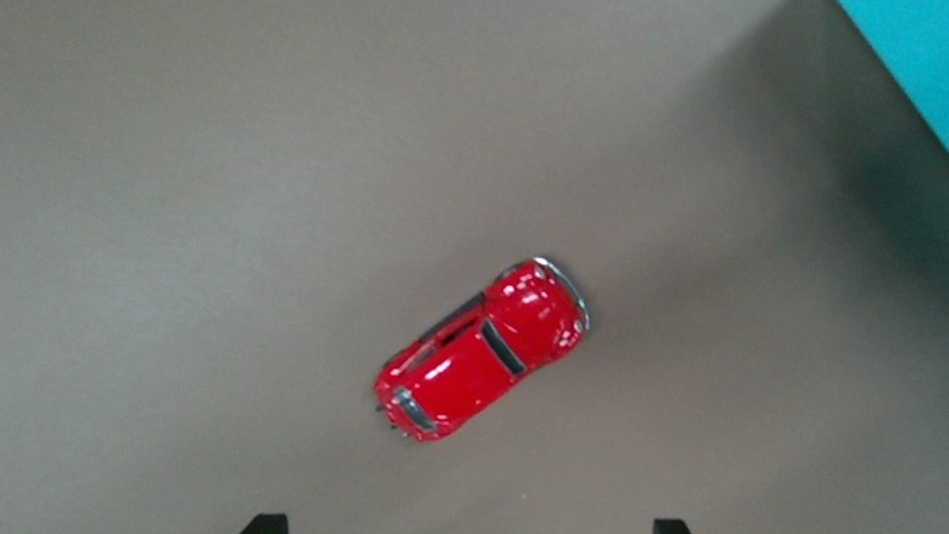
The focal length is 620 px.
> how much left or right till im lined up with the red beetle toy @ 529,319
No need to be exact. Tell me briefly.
Something like 2 cm right.
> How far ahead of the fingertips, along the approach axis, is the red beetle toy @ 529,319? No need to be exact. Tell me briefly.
About 12 cm along the axis.
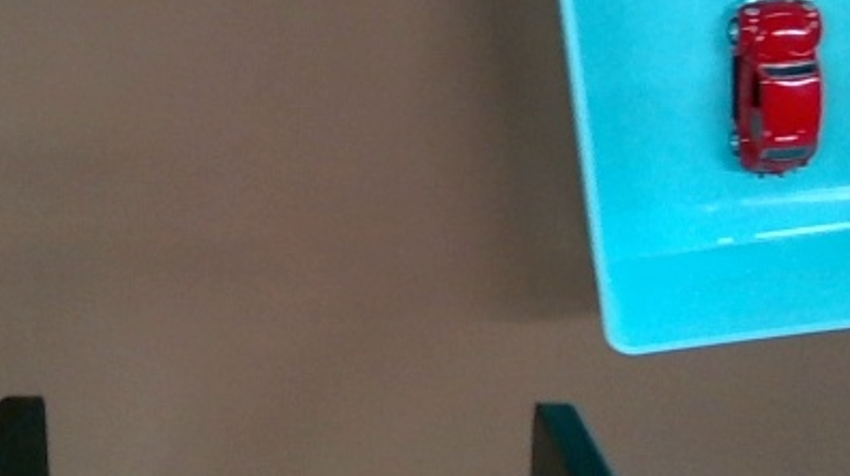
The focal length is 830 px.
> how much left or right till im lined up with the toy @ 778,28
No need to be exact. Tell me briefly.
Something like 26 cm right.
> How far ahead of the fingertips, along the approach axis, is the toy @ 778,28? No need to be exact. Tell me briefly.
About 32 cm along the axis.
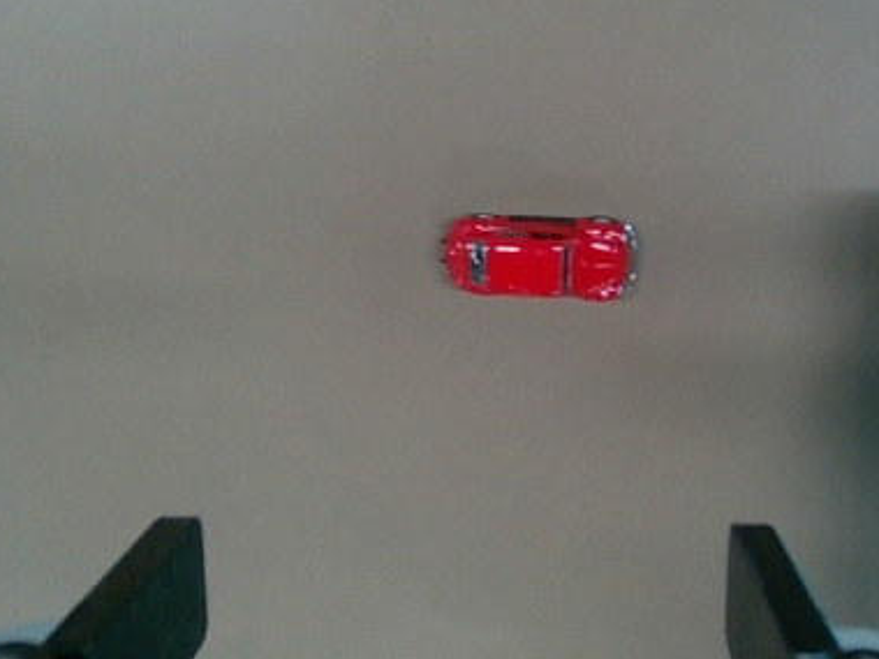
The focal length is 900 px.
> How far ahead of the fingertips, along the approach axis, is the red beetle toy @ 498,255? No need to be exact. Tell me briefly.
About 34 cm along the axis.
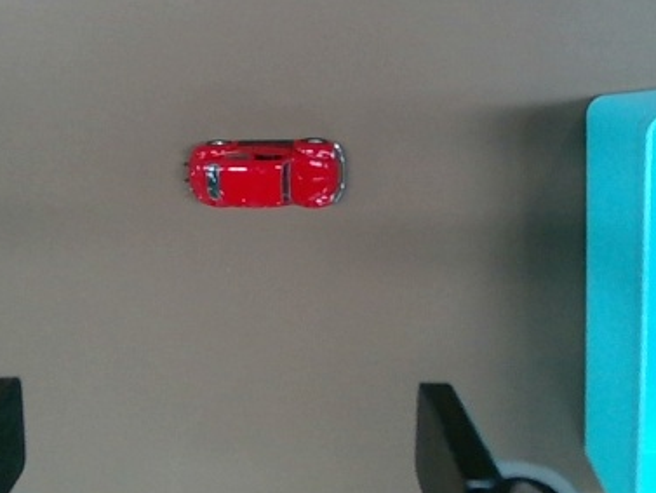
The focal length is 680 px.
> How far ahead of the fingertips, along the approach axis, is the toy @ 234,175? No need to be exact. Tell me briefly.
About 30 cm along the axis.
